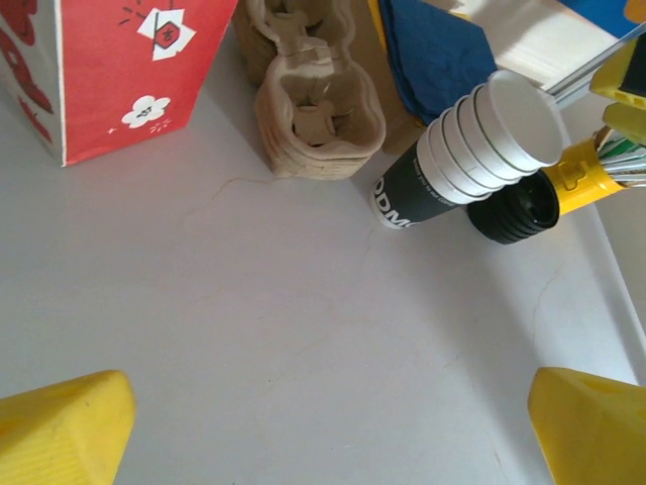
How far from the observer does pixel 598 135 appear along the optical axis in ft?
1.776

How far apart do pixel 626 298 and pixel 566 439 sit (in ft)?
2.494

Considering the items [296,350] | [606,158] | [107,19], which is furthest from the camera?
[606,158]

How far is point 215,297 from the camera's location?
32.3 centimetres

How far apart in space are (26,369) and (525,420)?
1.584ft

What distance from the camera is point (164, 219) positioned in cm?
32.4

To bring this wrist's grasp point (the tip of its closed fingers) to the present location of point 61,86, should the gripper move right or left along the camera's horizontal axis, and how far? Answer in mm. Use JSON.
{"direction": "left", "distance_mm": 149}

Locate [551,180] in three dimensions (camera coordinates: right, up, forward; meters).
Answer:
(0.331, 0.089, 0.573)

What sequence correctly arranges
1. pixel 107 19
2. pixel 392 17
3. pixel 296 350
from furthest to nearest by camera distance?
pixel 392 17 → pixel 296 350 → pixel 107 19

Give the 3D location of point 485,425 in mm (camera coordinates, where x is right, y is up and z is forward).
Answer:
(172, -196, 419)

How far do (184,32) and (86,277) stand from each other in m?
0.179

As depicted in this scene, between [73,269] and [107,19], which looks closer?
[107,19]

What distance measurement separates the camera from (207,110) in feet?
1.248

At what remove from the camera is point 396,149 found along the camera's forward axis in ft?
1.586

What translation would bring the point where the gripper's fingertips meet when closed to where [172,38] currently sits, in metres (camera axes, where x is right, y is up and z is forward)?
(-0.094, 0.158, 0.146)

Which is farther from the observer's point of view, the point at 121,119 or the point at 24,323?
the point at 121,119

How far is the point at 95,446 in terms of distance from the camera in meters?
0.081

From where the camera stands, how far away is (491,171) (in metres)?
0.335

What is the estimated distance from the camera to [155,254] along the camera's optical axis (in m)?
0.311

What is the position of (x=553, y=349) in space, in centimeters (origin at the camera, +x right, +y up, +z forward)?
(30.6, -14.2, 52.3)

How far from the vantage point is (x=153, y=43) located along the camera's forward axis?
0.233m

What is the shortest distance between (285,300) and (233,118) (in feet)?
0.612

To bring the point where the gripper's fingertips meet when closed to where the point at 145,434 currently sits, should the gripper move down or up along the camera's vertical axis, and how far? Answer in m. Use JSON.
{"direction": "down", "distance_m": 0.096}

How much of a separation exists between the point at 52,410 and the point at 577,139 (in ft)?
3.179

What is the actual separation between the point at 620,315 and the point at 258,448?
2.094 feet

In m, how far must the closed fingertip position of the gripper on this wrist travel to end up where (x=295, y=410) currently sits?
0.254

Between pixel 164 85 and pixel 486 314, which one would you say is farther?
pixel 486 314
